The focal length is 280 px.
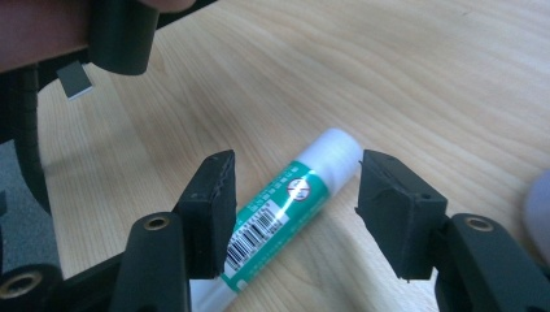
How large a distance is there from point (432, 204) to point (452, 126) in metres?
0.11

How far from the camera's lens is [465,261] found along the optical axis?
57mm

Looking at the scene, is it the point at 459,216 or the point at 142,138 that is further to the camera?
the point at 142,138

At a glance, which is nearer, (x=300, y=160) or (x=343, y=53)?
(x=300, y=160)

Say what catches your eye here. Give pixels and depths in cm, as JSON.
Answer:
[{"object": "glue stick", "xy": [292, 200], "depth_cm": 11.8}, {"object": "tabletop", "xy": [420, 78], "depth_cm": 17.8}]

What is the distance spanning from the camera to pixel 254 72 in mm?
207

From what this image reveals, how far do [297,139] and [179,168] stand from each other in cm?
7.1

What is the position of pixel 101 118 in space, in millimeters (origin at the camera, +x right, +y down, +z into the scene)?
(-125, -27, 203)

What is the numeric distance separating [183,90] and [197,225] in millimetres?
160

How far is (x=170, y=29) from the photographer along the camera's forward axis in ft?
0.86

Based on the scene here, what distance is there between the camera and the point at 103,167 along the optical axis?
0.578ft

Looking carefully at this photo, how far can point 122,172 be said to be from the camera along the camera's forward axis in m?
0.17

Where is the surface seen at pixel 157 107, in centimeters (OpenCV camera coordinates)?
(-8.4, -3.5, 20.1)

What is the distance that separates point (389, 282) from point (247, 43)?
7.73 inches

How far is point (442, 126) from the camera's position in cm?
15.5

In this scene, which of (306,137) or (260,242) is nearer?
(260,242)

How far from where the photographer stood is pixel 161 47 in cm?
24.7

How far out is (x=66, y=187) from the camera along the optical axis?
17.1cm
